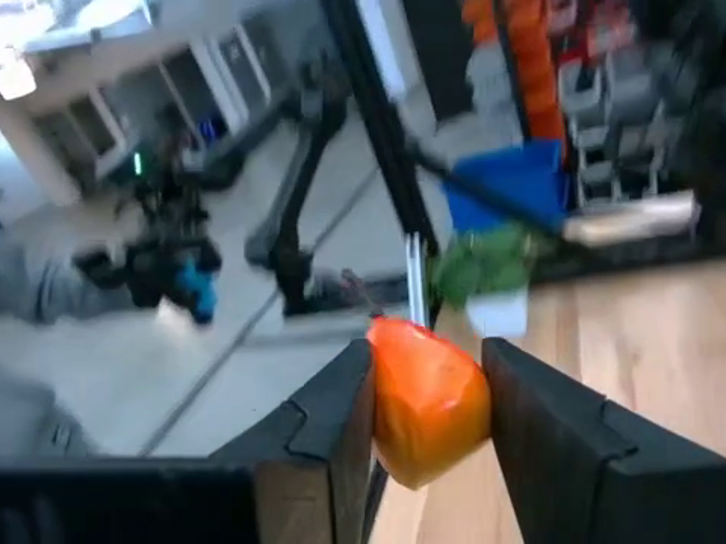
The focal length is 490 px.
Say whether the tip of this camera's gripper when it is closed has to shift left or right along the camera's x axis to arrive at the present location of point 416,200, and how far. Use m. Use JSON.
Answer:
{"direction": "right", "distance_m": 0.057}

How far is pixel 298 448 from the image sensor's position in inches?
2.37

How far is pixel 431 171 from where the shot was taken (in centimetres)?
61.9

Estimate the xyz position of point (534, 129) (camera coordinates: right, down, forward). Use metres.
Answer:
(0.894, -0.743, 2.519)

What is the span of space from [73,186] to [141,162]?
531.6 centimetres

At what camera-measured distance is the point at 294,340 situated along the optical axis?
2.479m

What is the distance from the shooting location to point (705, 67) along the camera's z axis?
0.354m

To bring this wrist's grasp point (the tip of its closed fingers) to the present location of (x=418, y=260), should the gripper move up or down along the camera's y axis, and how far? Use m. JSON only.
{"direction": "up", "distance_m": 0.034}

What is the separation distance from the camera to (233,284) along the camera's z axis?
343.9cm

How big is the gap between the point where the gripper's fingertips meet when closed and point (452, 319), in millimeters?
562

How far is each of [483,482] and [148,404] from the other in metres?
2.391

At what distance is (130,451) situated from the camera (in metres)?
2.176

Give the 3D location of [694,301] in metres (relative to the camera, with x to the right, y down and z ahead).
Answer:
(0.366, 0.032, 0.523)

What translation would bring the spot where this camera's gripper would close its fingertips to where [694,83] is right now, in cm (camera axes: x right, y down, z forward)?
(23.6, -16.1, 24.9)

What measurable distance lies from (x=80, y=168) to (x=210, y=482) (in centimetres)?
590.0

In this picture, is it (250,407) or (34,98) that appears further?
(34,98)

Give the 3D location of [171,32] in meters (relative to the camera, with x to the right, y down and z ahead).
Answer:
(-1.829, -2.296, 4.739)

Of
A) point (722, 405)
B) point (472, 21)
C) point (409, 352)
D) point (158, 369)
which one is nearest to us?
point (409, 352)

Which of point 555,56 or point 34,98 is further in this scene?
point 34,98

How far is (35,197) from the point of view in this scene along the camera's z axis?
488.1cm

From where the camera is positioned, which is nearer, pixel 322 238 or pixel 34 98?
pixel 322 238

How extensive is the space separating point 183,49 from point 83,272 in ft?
16.110

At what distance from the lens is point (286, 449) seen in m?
0.060

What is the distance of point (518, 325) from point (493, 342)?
19.60 inches

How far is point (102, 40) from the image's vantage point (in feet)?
15.255

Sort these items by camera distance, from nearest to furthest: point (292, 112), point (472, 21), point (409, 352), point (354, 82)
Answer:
point (409, 352), point (354, 82), point (292, 112), point (472, 21)

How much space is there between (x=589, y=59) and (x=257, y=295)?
2.225 m
